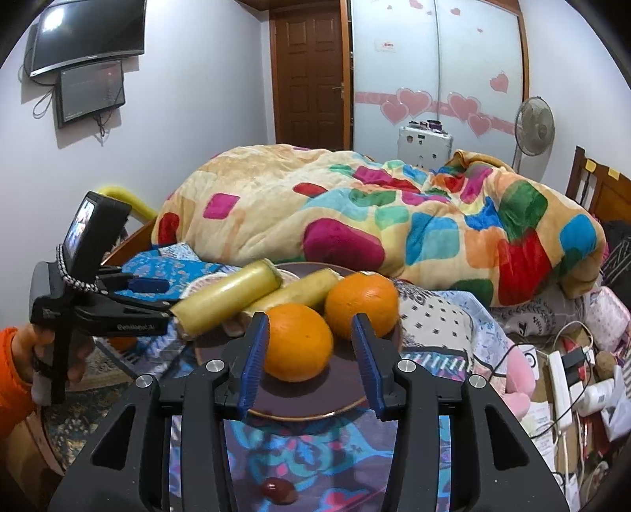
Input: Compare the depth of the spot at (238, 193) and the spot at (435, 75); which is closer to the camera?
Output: Pretty sure it's the spot at (238, 193).
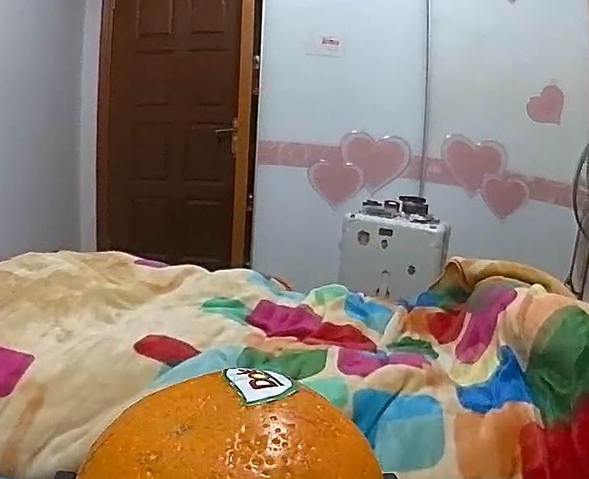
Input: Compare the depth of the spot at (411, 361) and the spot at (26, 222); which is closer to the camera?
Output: Pretty sure it's the spot at (411, 361).
